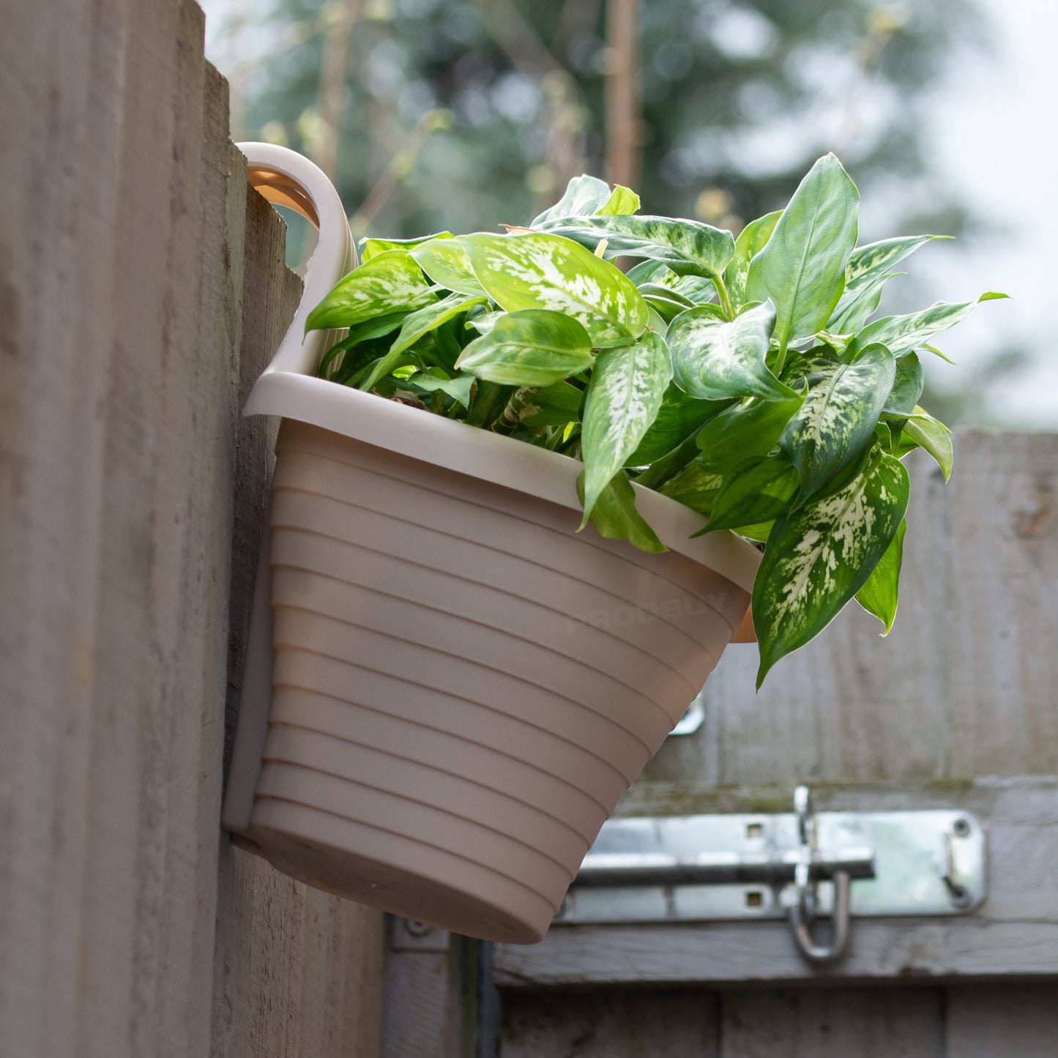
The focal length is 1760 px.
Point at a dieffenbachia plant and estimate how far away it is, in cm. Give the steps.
Position in the image: (678, 377)
Edges: (361, 266), (948, 466)
Apparent size = √((948 - 361)² + (466 - 266)²) = 620 px
True size ≈ 24.7 cm
Distance from the camera = focal length · true size / apparent size = 1760 · 24.7 / 620 = 70.1 cm
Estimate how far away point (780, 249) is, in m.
0.70
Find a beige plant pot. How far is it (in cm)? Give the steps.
Position in the image: (452, 660)
Edges: (288, 152), (494, 936)
Apparent size = √((494 - 288)² + (936 - 152)²) = 811 px
True size ≈ 31.8 cm
Distance from the camera = focal length · true size / apparent size = 1760 · 31.8 / 811 = 69.0 cm
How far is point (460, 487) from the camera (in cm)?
69.0
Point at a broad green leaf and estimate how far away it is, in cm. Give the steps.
Position in the image: (825, 556)
Edges: (758, 686), (898, 461)
Apparent size = √((898 - 758)² + (686 - 461)²) = 265 px
True size ≈ 10.5 cm
Distance from the camera = focal length · true size / apparent size = 1760 · 10.5 / 265 = 69.7 cm
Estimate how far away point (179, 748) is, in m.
0.66
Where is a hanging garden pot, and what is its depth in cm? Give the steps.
Position in the image: (503, 499)
Edges: (268, 855), (846, 176)
Apparent size = √((846 - 268)² + (855 - 176)²) = 892 px
True size ≈ 35.2 cm
Distance from the camera = focal length · true size / apparent size = 1760 · 35.2 / 892 = 69.5 cm
